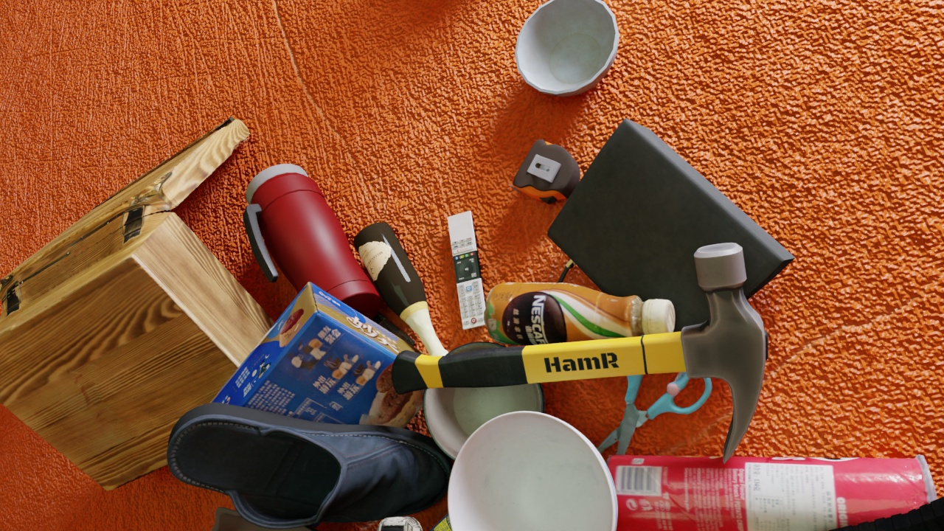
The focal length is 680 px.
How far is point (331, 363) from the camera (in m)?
0.638
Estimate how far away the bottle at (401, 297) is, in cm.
71.7
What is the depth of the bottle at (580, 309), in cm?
60.6
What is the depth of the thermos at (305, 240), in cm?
74.4
